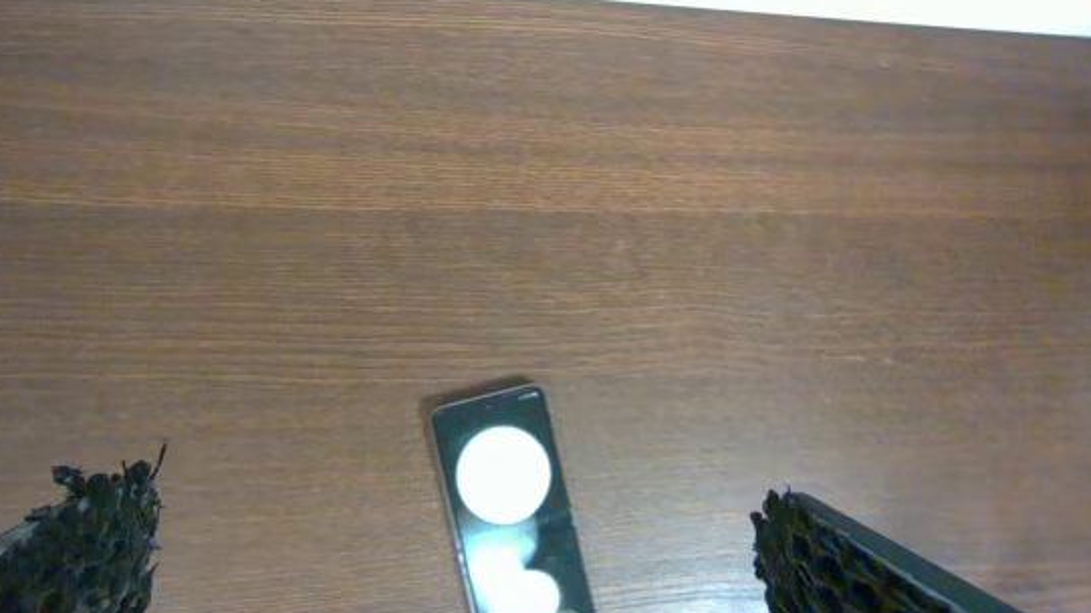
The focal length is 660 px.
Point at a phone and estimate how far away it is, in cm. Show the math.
Pixel: (495, 438)
Edges: (456, 542), (570, 515)
Size in the image = √((570 - 456)² + (542 - 515)²) = 117 px
Actual size ≈ 7.0 cm
Distance from the camera = focal length × actual size / size in the image = 660 × 7.0 / 117 = 39.5 cm
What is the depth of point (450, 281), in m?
0.403
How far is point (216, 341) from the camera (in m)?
0.375
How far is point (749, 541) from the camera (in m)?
0.416
